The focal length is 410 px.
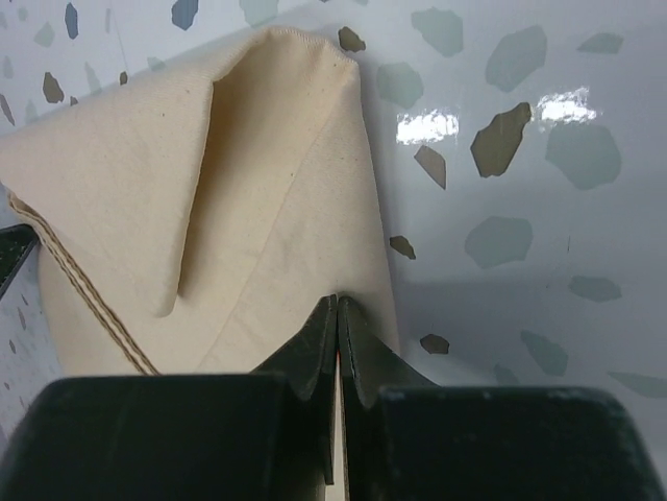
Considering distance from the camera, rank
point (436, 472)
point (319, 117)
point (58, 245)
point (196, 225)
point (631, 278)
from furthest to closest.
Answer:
point (58, 245), point (196, 225), point (319, 117), point (631, 278), point (436, 472)

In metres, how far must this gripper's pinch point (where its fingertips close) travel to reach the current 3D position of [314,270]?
0.016

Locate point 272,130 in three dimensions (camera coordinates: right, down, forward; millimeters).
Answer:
(-25, -45, 145)

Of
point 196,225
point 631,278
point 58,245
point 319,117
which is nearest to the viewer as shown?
point 631,278

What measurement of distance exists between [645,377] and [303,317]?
0.111 m

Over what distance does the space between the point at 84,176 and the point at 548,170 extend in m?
0.192

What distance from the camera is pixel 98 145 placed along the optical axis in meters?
0.176

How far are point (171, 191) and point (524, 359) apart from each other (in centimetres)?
13.9

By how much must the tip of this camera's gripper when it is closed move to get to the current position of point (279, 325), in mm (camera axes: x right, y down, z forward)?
(-25, 11, 24)

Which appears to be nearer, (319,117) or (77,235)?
(319,117)

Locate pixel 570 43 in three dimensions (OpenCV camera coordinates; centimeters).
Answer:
(5.3, -4.9, 9.3)

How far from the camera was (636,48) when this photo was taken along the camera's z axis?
0.087m

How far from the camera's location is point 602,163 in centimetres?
9.7

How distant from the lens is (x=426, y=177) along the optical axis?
12.3cm

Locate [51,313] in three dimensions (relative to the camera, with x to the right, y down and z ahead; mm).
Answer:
(-236, 46, 329)

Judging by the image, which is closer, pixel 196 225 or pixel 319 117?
pixel 319 117

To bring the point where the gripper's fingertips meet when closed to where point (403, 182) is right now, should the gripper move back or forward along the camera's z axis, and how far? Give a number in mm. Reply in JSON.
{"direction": "back", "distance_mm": 22}

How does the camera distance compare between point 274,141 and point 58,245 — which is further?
point 58,245

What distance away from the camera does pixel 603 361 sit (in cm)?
11.1

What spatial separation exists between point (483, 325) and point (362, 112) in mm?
75

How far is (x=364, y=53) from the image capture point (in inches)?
4.77

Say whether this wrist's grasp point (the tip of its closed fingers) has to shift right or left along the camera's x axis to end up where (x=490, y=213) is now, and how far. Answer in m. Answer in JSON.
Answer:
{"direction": "right", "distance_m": 0.043}

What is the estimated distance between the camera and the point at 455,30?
106 mm

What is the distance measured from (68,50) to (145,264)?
0.122m

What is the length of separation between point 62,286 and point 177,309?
14.6cm

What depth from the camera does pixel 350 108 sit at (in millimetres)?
123

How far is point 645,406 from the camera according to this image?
10.8 centimetres
